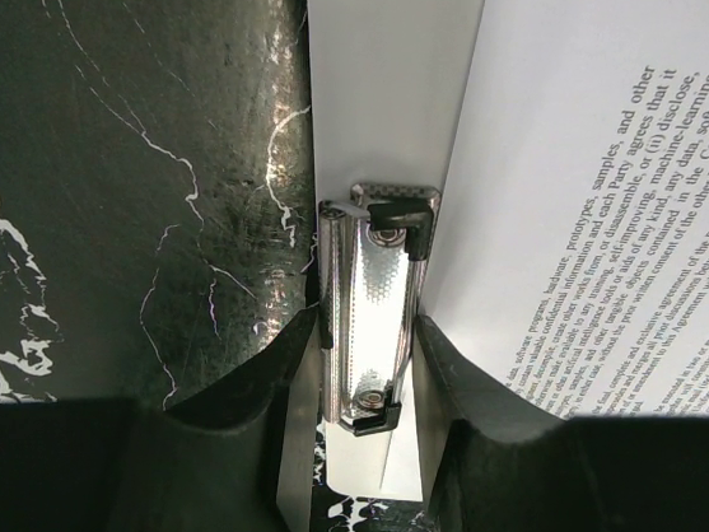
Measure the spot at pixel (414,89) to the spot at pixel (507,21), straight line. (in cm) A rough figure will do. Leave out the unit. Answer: 2
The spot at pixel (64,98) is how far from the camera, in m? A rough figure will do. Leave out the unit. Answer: 0.11
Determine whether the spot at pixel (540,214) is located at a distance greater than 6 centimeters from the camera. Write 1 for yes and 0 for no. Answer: 1
